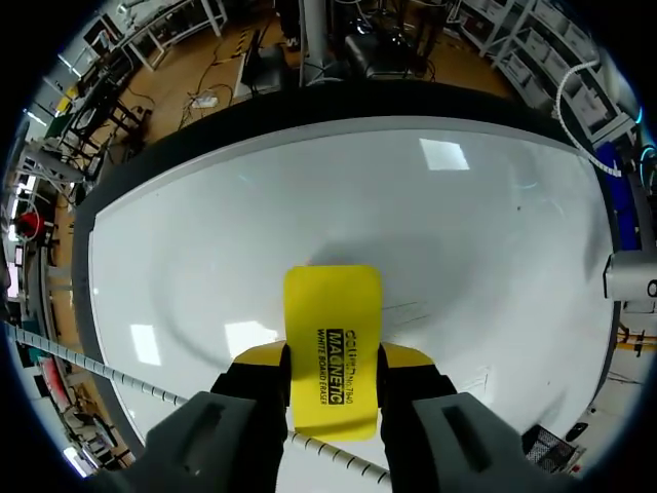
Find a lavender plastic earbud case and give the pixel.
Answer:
No lavender plastic earbud case in view, so I can't say.
Tell me which of pixel (x=459, y=187) and the eraser is more distant from the lens. Answer in a sentence.
Answer:
Pixel (x=459, y=187) sits farther back.
For this image, is the camera closer to pixel (x=177, y=104) or not, when compared with pixel (x=306, y=318)?
Answer:
No.
